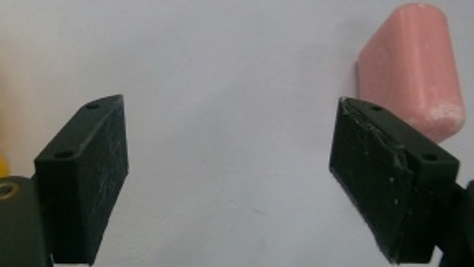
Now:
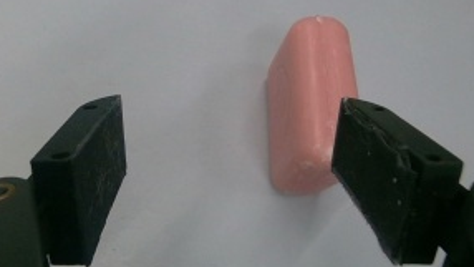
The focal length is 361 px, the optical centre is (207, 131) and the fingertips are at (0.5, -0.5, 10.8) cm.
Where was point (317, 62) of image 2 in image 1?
[419, 40]
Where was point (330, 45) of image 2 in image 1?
[431, 27]
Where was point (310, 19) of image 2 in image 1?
[412, 5]
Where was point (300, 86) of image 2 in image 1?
[403, 59]
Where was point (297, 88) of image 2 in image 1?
[400, 61]
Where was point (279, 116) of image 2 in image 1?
[374, 89]
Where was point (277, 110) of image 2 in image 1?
[372, 84]
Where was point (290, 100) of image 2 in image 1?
[392, 71]
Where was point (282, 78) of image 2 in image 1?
[382, 55]
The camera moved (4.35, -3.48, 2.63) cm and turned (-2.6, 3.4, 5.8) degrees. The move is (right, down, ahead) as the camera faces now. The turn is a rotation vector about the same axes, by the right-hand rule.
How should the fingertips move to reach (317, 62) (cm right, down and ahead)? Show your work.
In image 1: (419, 40)
Lens distortion: small
With the camera's turn undone = (419, 40) rotated by (2.6, -3.4, -5.8) degrees = (383, 6)
Parallax in x = 383 - 317 = 66 px
Pixels from centre = 383 - 207 = 176 px
Depth = (focal length * move right - pixels from centre * move ahead) / parallax = (361 * 4.35 - 176 * 2.63) / 66 = (1570.35 - 462.88) / 66 = 1107.47 / 66 = 16.8 cm
Right of the camera = (x - centre x) * depth / focal length = (317 - 207) * 16.8 / 361 = 5.1 cm
Down from the camera = (y - centre y) * depth / focal length = (62 - 131) * 16.8 / 361 = -3.2 cm
Offset = (right, down, depth) - fingertips = (5.1, -3.2, 16.8) - (0.5, -0.5, 10.8) = (4.6, -2.7, 6.0) cm
Between the fingers? no
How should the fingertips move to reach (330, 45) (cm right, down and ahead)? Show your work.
In image 1: (431, 27)
Lens distortion: small
With the camera's turn undone = (431, 27) rotated by (2.6, -3.4, -5.8) degrees = (393, -8)
Parallax in x = 393 - 330 = 63 px
Pixels from centre = 393 - 207 = 186 px
Depth = (focal length * move right - pixels from centre * move ahead) / parallax = (361 * 4.35 - 186 * 2.63) / 63 = (1570.35 - 489.18) / 63 = 1081.17 / 63 = 17.2 cm
Right of the camera = (x - centre x) * depth / focal length = (330 - 207) * 17.2 / 361 = 5.9 cm
Down from the camera = (y - centre y) * depth / focal length = (45 - 131) * 17.2 / 361 = -4.1 cm
Offset = (right, down, depth) - fingertips = (5.9, -4.1, 17.2) - (0.5, -0.5, 10.8) = (5.4, -3.6, 6.4) cm
Between the fingers? no
